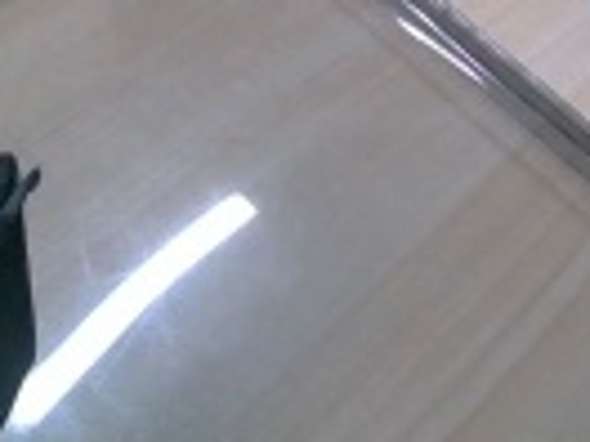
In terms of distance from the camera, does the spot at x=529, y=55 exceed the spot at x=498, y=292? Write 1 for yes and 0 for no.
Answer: 1
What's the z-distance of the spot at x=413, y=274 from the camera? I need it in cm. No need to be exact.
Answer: 18
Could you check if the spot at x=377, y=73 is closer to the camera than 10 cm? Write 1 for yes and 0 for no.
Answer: 0
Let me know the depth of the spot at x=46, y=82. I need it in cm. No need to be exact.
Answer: 18
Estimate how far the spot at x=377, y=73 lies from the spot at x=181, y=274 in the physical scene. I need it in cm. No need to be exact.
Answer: 6
